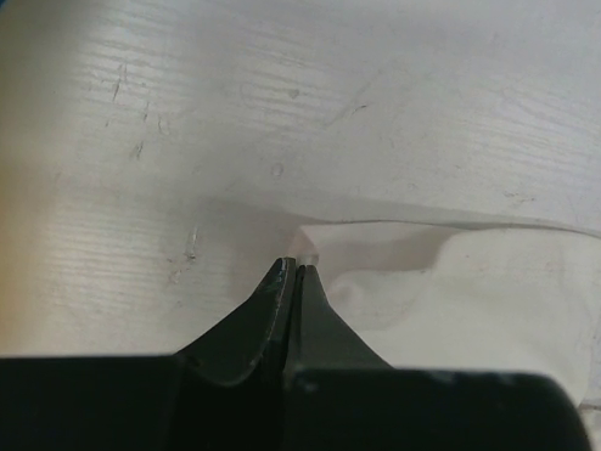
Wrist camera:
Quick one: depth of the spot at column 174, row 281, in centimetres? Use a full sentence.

From the viewpoint of this photo, the spot at column 174, row 281 is 19.1 centimetres away.

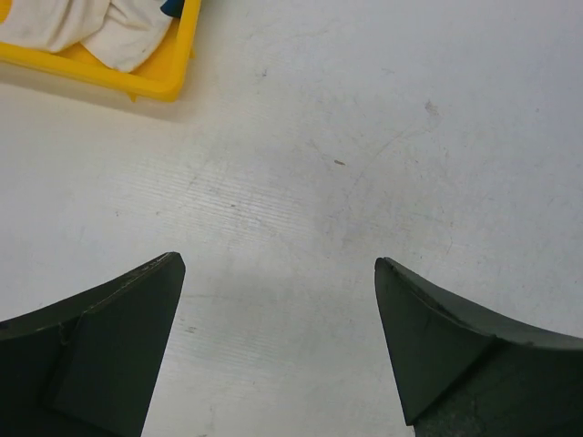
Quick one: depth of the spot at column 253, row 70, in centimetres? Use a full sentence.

From the viewpoint of this photo, the spot at column 253, row 70 is 38.2 centimetres away.

